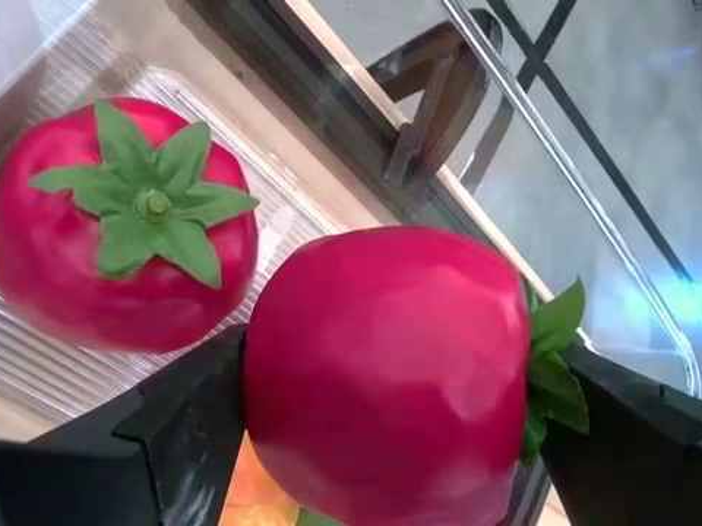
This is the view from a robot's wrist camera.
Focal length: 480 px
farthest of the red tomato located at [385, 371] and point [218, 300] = Point [218, 300]
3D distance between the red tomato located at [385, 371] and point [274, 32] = 14.9 cm
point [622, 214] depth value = 200.9 cm
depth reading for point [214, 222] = 11.0 cm
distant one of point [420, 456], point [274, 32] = Point [274, 32]
